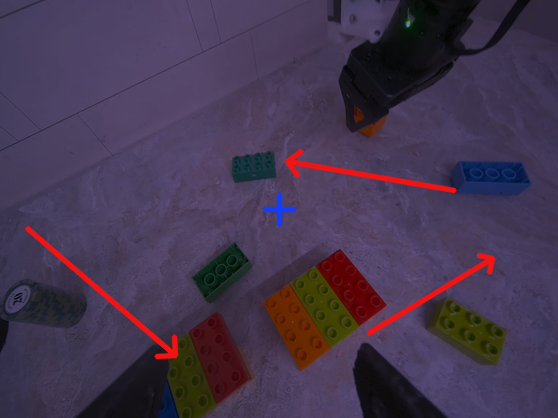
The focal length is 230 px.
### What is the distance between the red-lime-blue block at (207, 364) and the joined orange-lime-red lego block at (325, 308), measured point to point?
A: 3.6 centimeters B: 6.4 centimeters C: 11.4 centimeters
C

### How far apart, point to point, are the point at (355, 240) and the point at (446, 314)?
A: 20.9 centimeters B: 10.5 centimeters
B

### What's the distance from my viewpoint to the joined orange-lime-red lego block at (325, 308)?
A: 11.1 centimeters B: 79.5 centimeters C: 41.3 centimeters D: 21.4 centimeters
D

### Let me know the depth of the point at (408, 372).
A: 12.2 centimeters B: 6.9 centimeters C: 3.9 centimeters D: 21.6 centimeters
D

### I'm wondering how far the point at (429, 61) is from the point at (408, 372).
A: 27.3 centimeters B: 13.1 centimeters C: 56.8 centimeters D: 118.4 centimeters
A

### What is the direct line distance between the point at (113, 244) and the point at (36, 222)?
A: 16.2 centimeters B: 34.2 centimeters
A

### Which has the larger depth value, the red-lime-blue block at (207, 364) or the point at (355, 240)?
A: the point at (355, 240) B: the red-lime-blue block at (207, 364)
A

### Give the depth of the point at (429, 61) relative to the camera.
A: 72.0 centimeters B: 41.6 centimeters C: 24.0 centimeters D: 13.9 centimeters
C

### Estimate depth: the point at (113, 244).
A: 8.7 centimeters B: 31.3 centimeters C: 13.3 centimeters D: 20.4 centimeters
B

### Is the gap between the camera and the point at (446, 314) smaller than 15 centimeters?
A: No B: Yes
A

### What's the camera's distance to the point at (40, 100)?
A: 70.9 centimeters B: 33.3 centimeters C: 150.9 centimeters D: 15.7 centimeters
B

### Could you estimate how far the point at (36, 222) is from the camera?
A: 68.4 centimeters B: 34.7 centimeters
B

